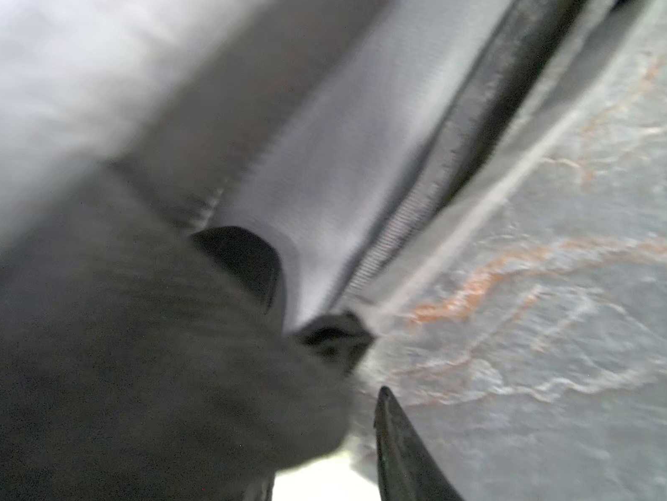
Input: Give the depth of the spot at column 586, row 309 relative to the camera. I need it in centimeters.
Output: about 9.2 centimeters
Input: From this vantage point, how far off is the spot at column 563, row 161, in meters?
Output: about 0.098 meters
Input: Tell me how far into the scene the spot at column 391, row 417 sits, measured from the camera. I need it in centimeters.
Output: about 7.9 centimeters
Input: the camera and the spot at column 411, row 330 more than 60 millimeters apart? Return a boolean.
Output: true
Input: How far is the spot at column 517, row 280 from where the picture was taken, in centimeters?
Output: about 9.8 centimeters
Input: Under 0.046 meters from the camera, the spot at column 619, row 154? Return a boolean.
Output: false
